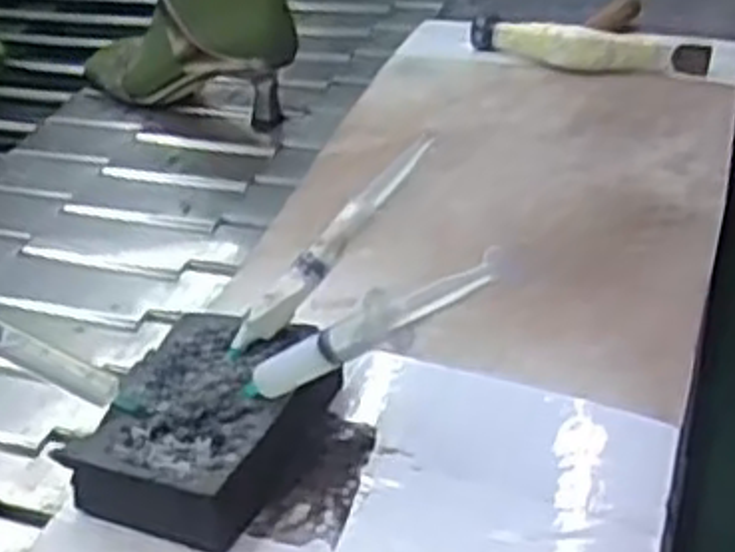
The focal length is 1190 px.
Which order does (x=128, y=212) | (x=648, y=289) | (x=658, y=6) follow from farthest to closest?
(x=658, y=6)
(x=128, y=212)
(x=648, y=289)

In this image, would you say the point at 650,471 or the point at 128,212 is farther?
the point at 128,212

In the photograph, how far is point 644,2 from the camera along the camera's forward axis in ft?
3.432

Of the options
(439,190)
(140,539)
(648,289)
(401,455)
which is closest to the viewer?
(140,539)

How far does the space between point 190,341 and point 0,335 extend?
9.5 cm

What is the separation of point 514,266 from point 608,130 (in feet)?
0.656

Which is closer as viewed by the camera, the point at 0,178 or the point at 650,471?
the point at 650,471

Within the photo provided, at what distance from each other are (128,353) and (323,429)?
0.200m

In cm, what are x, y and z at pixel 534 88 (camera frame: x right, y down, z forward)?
(11.6, -13.3, 90.0)

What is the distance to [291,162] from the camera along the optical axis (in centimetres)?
94.4

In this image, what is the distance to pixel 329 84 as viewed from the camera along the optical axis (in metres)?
1.077

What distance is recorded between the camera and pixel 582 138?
0.827 metres

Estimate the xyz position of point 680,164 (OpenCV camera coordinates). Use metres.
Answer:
(0.191, -0.068, 0.795)

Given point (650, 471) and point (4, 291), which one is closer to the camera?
point (650, 471)

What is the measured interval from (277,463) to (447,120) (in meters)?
0.382

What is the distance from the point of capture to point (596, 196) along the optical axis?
75.4 cm

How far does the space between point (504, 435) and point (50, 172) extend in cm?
52.5

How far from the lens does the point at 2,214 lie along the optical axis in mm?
886

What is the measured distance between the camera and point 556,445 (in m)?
0.564

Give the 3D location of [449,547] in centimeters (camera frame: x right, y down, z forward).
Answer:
(3.3, 11.4, 50.6)

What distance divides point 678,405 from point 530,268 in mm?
124

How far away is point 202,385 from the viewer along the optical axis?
21.65 inches

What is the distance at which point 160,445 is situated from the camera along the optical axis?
51.2cm
